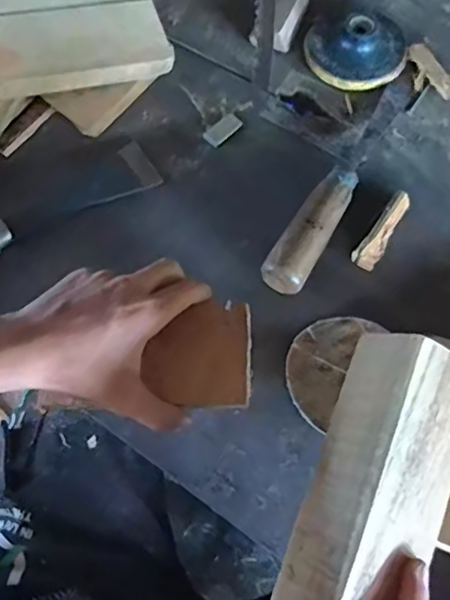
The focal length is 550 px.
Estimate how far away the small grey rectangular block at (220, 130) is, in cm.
49.1
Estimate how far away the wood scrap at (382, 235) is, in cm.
43.9
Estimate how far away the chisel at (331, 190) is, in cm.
44.9
